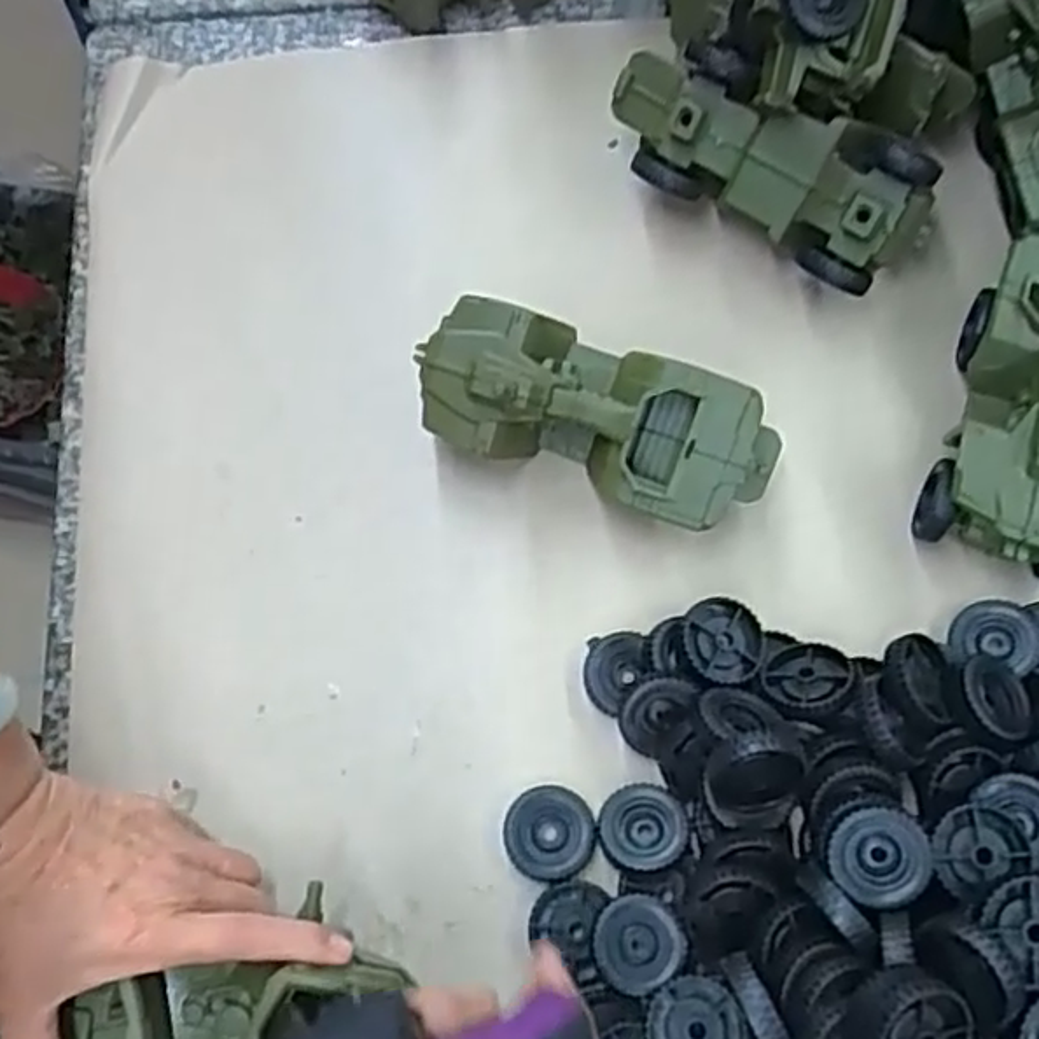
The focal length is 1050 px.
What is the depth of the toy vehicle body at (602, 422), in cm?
55.6
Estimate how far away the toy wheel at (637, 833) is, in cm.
50.5
